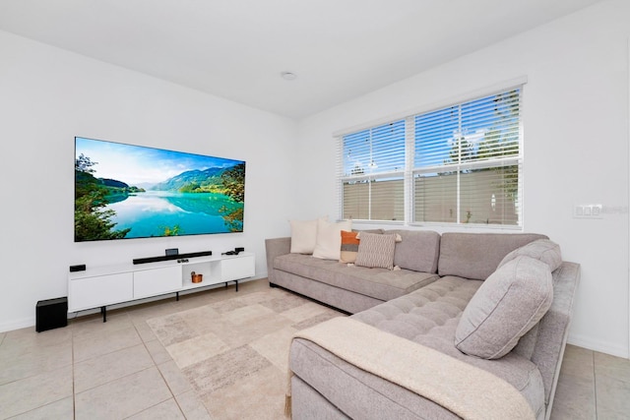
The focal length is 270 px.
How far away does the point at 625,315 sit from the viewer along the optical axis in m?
2.04

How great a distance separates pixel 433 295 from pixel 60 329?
3239mm

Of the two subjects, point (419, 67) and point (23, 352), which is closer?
point (23, 352)

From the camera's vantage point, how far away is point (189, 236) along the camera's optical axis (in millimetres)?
3535

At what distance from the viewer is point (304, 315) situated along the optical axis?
280 cm

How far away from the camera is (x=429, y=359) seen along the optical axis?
3.21 feet

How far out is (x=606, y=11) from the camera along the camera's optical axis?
2.09m

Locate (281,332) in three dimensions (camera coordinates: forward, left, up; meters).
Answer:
(2.40, 0.30, -1.08)

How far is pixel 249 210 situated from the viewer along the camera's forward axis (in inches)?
164

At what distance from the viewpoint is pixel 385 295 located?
238 cm

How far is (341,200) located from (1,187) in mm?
3603

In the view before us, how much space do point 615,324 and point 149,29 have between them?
4.48 meters

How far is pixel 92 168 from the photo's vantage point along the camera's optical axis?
276cm

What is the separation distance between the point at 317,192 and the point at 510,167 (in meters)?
2.59

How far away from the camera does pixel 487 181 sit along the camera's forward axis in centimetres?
273

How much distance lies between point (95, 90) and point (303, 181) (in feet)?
9.50

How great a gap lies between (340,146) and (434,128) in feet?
4.72

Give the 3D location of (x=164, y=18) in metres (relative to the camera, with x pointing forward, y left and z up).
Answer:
(2.26, 1.24, 1.58)

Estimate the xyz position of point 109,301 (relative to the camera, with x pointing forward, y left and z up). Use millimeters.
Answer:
(2592, 1941, -866)

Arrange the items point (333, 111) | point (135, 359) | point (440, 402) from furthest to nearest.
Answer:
point (333, 111) → point (135, 359) → point (440, 402)

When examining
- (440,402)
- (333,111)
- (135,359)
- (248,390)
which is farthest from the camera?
(333,111)

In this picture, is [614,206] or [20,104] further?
[20,104]
